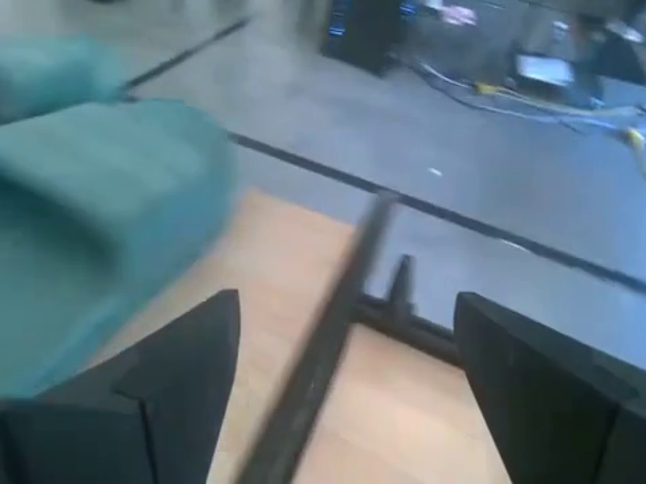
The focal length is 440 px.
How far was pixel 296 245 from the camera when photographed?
444 millimetres

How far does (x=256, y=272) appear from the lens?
415 mm

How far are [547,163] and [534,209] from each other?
39.9 cm

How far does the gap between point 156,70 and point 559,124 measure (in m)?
2.196

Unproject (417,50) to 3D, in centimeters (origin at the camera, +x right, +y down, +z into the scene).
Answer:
(61.3, -124.2, 284.6)

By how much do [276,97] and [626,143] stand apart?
187.0 cm

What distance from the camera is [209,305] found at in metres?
0.093

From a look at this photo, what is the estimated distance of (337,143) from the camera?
2.038 metres

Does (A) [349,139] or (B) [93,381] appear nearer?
(B) [93,381]

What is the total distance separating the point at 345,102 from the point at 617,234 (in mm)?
1393

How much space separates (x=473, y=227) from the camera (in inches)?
69.03

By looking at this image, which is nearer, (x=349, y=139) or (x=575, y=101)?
(x=349, y=139)

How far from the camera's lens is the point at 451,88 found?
2.602m

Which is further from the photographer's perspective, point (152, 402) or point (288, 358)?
point (288, 358)

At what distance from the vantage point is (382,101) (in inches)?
93.74

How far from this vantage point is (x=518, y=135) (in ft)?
7.512

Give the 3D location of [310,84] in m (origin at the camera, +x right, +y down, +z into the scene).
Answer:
(-0.073, -0.874, 2.421)
